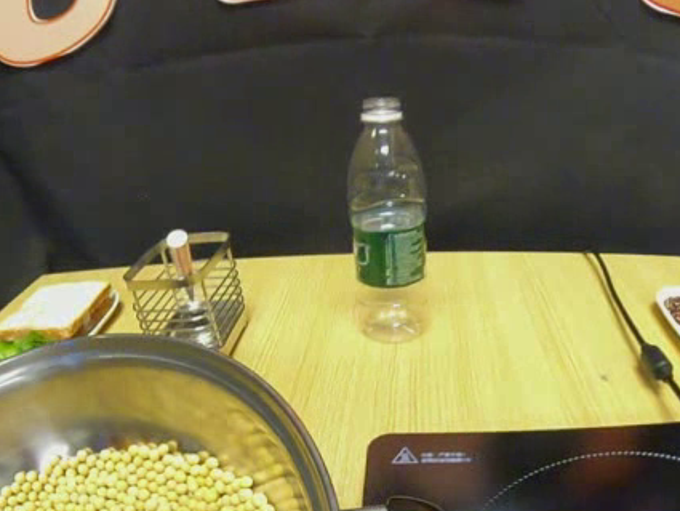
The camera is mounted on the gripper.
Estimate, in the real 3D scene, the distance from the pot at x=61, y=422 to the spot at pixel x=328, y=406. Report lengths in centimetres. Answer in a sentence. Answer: I'd say 19.7 cm.
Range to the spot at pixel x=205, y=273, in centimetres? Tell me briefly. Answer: About 41.0 cm from the camera.
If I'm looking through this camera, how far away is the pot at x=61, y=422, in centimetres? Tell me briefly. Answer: Roughly 25.2 cm from the viewpoint.
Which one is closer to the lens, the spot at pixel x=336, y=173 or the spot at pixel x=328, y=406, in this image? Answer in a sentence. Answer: That's the spot at pixel x=328, y=406.
